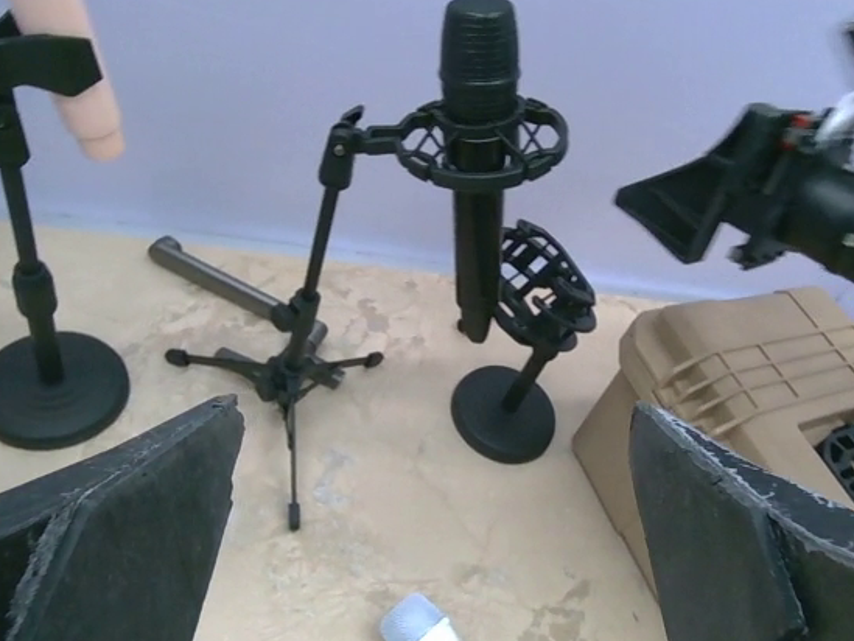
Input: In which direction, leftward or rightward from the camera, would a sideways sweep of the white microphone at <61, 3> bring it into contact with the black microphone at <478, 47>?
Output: rightward
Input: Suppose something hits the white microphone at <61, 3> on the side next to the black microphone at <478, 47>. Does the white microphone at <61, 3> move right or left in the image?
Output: left
